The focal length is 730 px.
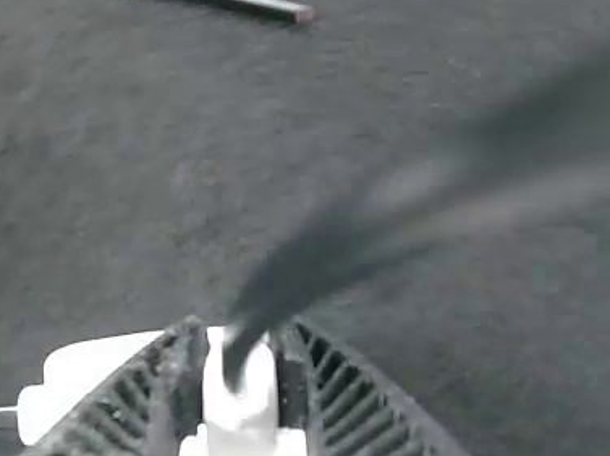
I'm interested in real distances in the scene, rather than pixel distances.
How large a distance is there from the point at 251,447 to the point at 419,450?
34 millimetres

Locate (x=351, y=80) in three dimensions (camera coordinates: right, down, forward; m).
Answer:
(0.011, -0.034, 0.168)

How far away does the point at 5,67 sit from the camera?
170mm

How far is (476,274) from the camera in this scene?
0.509 ft

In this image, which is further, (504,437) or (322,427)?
(504,437)

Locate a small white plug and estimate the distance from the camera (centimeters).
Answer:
[240,409], 11.8 centimeters

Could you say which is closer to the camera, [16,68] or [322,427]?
[322,427]

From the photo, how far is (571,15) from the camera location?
171 mm

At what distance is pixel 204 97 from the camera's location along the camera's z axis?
16.7 centimetres

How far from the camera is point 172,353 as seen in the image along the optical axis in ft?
0.39

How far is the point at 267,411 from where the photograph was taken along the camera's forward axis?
0.387 feet

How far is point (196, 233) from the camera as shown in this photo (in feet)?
0.52

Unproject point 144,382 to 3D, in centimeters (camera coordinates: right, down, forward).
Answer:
(-2.5, 2.4, 11.1)

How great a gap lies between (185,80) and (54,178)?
0.04 metres

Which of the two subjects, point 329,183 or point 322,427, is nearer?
point 322,427

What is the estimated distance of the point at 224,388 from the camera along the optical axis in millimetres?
119

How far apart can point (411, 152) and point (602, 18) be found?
55 mm
